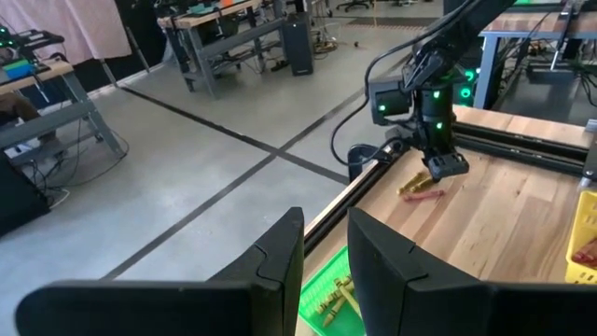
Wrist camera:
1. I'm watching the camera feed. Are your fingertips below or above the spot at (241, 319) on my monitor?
above
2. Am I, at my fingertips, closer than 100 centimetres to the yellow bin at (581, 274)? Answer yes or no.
yes
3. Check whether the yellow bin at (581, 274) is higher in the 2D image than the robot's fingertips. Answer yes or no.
no
